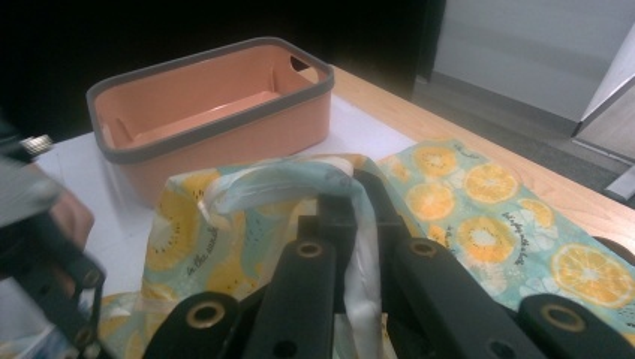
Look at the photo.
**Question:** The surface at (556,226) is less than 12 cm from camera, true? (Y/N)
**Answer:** N

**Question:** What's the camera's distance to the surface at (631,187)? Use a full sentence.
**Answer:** The camera's distance to the surface at (631,187) comes out to 116.9 cm.

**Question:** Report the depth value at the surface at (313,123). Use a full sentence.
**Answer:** The range from the camera to the surface at (313,123) is 40.5 cm.

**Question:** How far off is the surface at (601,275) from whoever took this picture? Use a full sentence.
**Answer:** From the viewpoint of this photo, the surface at (601,275) is 25.6 cm away.

